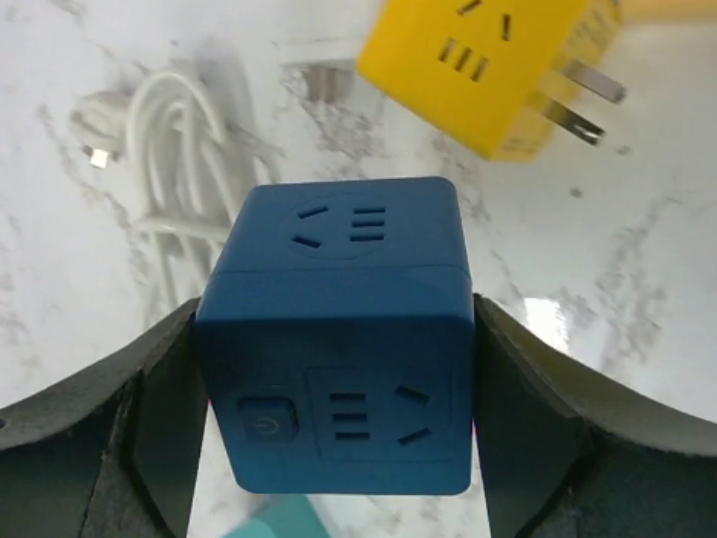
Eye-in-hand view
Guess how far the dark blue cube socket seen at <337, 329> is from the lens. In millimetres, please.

around 120mm

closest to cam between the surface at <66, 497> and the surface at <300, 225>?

the surface at <66, 497>

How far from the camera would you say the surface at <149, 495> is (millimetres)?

around 94mm

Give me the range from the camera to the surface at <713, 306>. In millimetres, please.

around 213mm

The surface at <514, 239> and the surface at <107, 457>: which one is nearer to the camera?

the surface at <107, 457>

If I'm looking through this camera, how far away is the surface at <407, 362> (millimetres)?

around 124mm

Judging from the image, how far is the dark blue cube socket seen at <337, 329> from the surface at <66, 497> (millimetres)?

around 62mm

